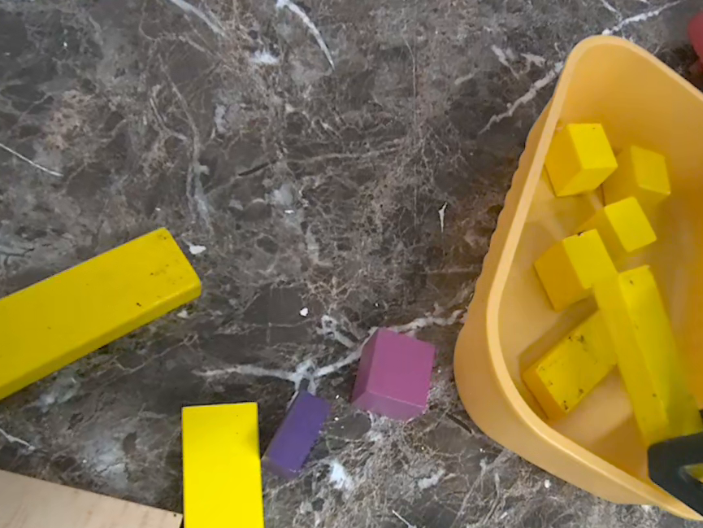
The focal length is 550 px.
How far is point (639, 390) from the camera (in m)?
0.236
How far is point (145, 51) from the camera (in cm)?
27.9
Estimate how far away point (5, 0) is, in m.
0.258
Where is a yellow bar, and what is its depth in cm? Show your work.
Position in the image: (23, 336)
Edges: (51, 277), (89, 352)
Apparent size = √((89 - 51)² + (352 - 277)²) = 84 px
Actual size ≈ 3.2 cm
Distance from the camera = focal length × actual size / apparent size = 550 × 3.2 / 84 = 21.0 cm
